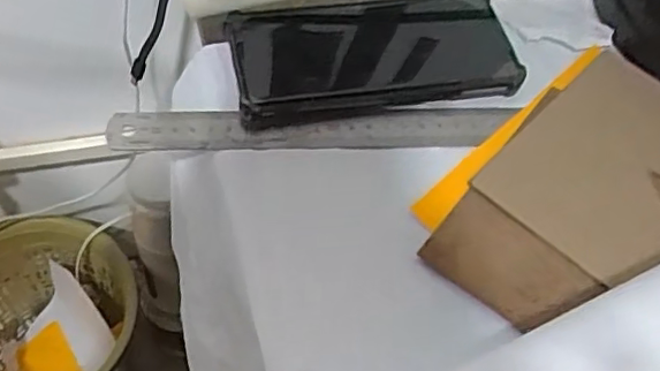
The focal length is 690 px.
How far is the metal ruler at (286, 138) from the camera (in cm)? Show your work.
Edges: (104, 133), (498, 128)
True size ≈ 22.3 cm
Size in pixels = √((498 - 104)² + (133 - 128)²) = 394 px
Distance from the camera = focal length · true size / size in pixels = 690 · 22.3 / 394 = 39.1 cm
